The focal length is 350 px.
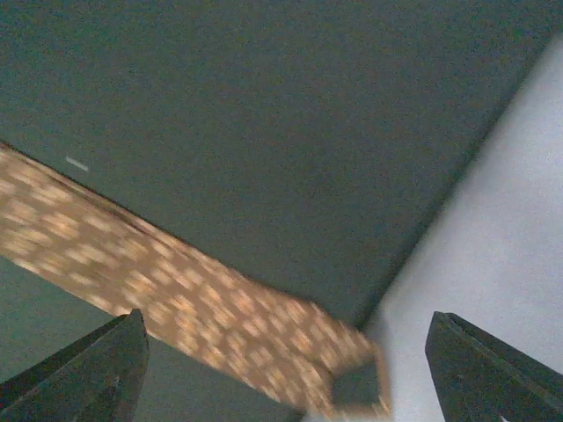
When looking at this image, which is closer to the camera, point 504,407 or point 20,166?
point 504,407

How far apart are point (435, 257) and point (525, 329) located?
3.54 inches

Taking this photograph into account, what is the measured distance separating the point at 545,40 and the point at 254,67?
11.95 inches

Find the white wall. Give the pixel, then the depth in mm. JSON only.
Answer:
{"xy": [501, 221], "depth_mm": 282}

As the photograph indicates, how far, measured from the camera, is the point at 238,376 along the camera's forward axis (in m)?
0.238

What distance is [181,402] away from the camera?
22.6 cm

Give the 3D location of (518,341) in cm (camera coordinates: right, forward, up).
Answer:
(15.0, 21.3, -8.1)

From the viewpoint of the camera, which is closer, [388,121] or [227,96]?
[227,96]

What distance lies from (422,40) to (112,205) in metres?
0.272

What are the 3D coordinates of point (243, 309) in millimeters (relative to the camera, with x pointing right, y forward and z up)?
(-24, 237, -67)

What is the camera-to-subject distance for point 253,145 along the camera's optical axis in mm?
237

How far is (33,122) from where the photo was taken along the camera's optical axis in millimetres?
194

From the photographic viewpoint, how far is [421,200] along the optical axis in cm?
28.8

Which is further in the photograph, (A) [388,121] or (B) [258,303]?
(A) [388,121]

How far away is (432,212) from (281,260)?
0.464 feet

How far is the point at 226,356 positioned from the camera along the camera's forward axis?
23.4 centimetres

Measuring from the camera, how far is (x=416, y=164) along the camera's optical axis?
0.284m

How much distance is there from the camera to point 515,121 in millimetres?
326
